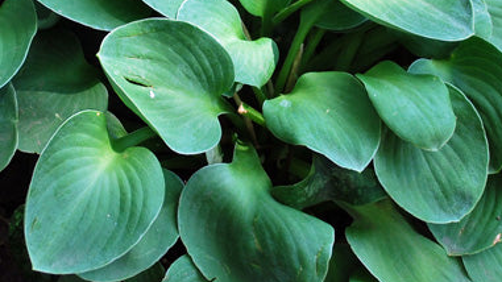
gripper aperture needed for the hosta leaf located at (90, 197)? (Unit: mm) Reply in plain English.
Edge to edge, the hosta leaf located at (90, 197) spans 75 mm.
How far away from the viewer does the hosta leaf located at (90, 197) sit? (Unit: mm) Reply in plain English.
The hosta leaf located at (90, 197) appears at a camera distance of 706 mm.
